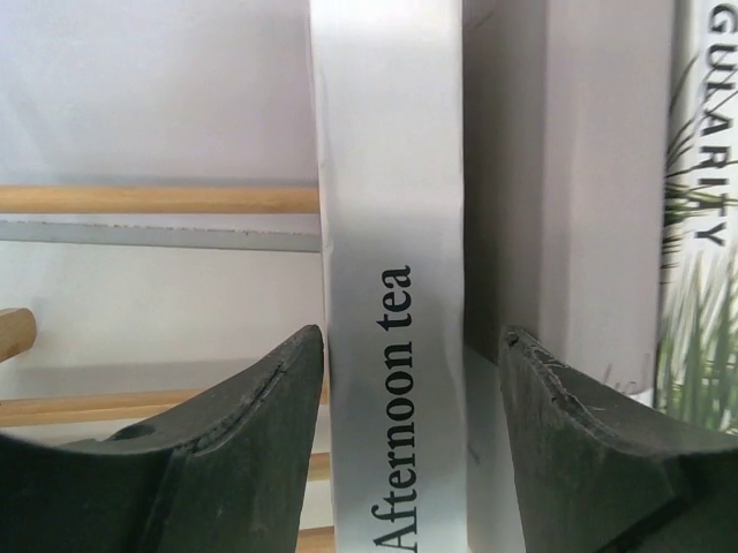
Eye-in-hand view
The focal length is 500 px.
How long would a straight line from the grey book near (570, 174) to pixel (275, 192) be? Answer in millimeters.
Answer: roughly 193 millimeters
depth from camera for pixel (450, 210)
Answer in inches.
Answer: roughly 5.2 inches
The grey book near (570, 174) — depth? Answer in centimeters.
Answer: roughly 12.4 centimeters
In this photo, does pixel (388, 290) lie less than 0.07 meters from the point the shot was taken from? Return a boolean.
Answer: false
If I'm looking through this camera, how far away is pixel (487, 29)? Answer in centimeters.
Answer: roughly 14.6 centimeters
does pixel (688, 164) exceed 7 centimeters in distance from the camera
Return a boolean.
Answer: true
